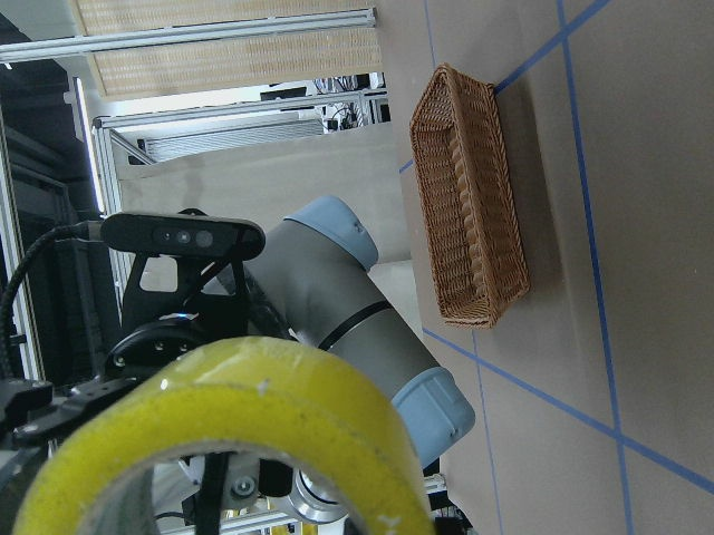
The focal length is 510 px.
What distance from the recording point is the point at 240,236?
301mm

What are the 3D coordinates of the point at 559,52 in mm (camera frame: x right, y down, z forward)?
(199, -209, 505)

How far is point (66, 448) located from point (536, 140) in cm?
56.1

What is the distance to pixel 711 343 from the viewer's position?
1.221 feet

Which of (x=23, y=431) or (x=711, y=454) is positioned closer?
(x=23, y=431)

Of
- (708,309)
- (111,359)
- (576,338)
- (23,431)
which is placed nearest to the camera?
(23,431)

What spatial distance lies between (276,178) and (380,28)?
749mm

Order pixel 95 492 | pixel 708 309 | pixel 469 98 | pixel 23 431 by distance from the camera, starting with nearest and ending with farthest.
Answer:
1. pixel 95 492
2. pixel 23 431
3. pixel 708 309
4. pixel 469 98

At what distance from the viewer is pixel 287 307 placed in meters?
0.393

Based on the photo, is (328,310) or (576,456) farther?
(576,456)

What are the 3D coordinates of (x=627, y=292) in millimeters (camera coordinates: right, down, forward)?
(241, 24, 459)

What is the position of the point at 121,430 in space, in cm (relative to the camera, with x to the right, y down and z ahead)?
(-5.7, 4.0, 12.5)

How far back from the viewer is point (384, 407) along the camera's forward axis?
15.4 cm

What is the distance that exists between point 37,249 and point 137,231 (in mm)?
68

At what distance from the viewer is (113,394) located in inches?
9.46

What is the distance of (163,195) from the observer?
1.810m

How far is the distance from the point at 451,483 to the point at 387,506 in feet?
3.973

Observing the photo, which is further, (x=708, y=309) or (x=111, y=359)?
(x=708, y=309)

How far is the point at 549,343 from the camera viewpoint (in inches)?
24.47

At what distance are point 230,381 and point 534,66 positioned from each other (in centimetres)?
53.7

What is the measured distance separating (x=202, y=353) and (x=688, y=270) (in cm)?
37.3

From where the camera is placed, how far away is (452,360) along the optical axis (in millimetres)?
1046

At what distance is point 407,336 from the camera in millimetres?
393
